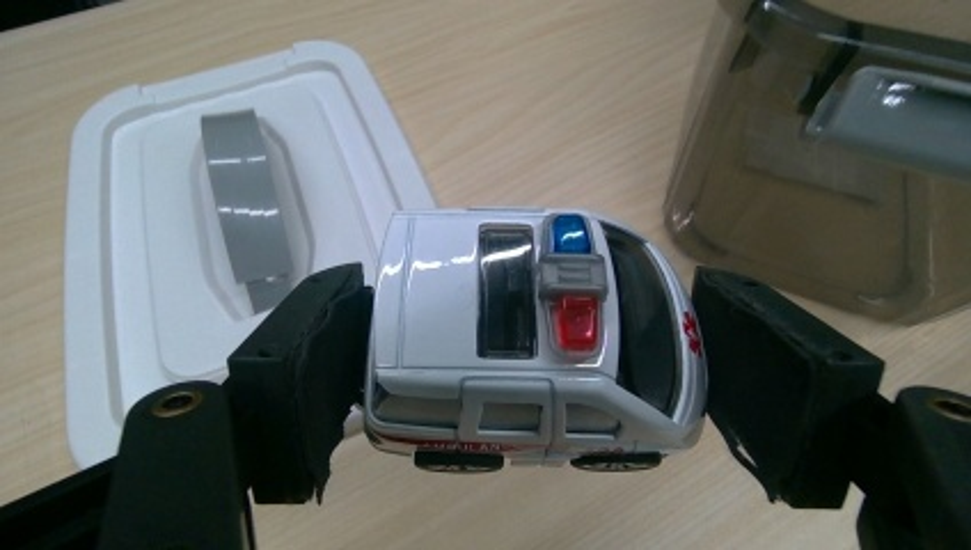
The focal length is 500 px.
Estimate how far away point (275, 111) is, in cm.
28.4
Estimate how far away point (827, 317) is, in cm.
22.4
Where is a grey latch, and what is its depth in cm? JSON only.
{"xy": [237, 161], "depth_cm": 21.7}
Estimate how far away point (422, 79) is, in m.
0.307
